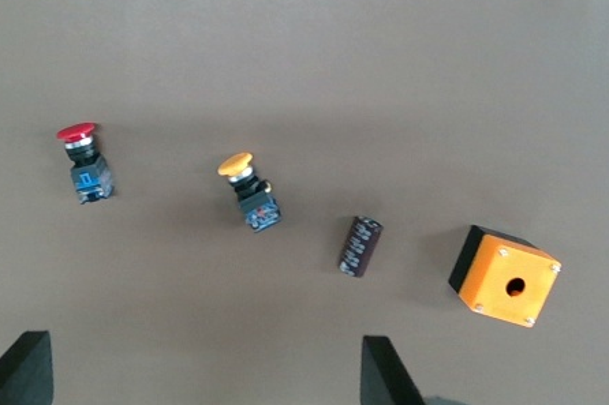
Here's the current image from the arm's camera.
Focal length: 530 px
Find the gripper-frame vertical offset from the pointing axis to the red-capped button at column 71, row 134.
up: 3.9 cm

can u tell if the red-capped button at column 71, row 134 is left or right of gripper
left

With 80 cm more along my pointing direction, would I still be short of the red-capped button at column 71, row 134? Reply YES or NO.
NO

